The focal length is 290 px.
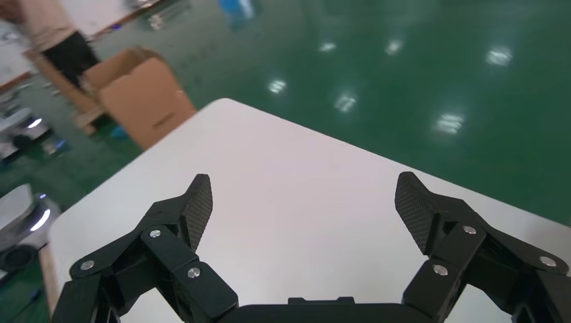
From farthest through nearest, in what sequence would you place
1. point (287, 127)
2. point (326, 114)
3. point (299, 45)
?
point (299, 45) → point (326, 114) → point (287, 127)

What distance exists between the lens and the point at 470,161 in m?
1.138

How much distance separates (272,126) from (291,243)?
1.017 feet

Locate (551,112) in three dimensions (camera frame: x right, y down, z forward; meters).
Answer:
(1.028, -0.203, 1.134)

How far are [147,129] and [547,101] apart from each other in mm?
1601

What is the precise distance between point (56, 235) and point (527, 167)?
57.12 inches

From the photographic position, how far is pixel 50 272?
62.7cm

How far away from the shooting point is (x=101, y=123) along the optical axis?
2860 millimetres

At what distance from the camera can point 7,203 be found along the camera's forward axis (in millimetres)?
1859

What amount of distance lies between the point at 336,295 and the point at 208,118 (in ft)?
1.945

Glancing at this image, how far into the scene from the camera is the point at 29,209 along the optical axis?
5.794 feet

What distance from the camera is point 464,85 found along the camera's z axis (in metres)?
1.405

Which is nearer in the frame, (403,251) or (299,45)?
(403,251)

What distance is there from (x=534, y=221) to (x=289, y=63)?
2.081 m

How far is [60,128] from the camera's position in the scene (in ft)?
10.452

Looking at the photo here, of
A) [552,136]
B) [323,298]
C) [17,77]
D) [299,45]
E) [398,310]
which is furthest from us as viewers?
[17,77]

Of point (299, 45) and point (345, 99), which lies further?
point (299, 45)

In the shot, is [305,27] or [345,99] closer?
[345,99]

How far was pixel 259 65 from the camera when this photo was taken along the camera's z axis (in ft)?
7.890

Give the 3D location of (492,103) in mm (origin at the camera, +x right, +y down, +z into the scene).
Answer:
(899, -270, 1275)

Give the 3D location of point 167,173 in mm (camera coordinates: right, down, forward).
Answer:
(-289, 22, 707)

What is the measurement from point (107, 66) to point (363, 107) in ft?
4.152

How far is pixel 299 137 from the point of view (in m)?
0.626
